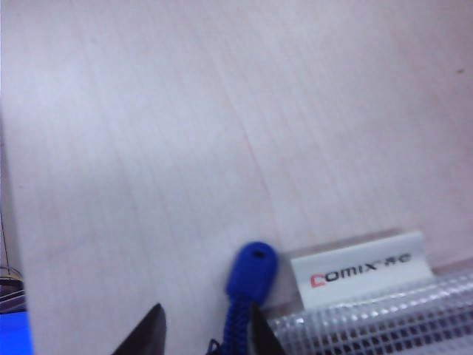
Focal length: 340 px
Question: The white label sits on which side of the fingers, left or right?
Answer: right

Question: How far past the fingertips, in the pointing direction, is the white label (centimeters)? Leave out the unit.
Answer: 2.0

